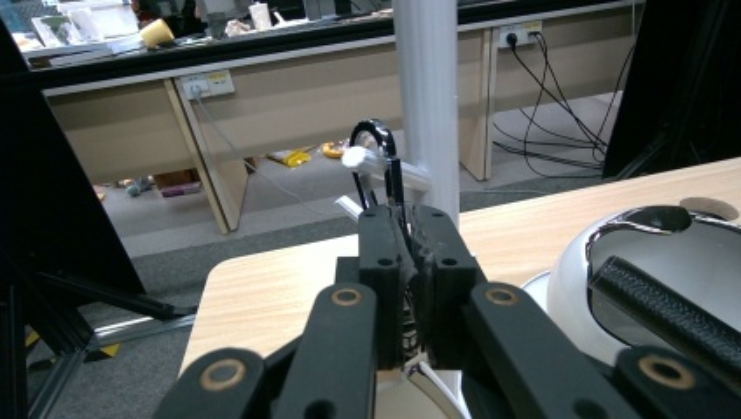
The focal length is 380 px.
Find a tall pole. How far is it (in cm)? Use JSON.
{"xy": [429, 86], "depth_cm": 12.4}
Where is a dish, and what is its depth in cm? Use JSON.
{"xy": [586, 262], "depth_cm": 21.8}
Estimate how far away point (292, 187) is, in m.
2.017
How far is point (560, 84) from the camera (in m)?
1.671
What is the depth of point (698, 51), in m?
1.075
